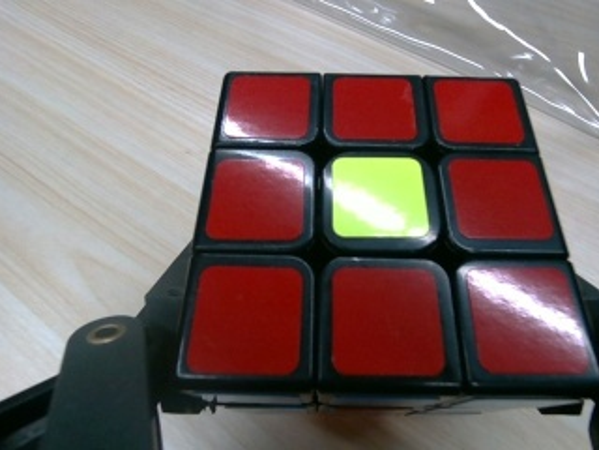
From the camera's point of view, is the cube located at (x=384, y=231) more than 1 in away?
Yes.
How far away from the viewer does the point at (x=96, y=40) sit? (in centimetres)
20.7 cm.
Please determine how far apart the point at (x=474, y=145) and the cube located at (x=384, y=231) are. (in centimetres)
2.1 cm.
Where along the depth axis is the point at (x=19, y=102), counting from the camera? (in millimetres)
190 mm.
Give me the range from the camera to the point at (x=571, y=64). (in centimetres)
18.1 cm.
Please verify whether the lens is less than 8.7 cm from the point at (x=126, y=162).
No.
